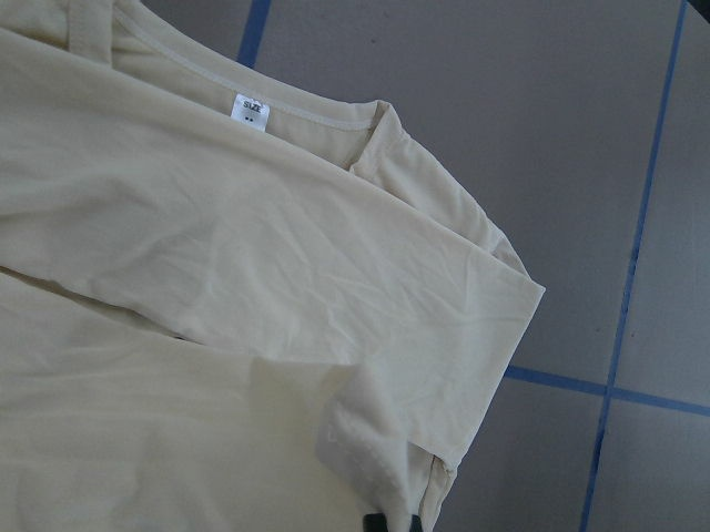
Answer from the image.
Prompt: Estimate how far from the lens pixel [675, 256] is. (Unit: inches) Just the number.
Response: 20.8

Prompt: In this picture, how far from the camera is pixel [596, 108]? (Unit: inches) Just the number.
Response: 17.7

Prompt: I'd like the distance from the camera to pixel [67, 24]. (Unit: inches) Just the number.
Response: 9.4

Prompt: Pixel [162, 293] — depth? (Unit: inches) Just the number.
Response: 10.2

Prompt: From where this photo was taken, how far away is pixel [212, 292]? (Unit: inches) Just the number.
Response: 10.7

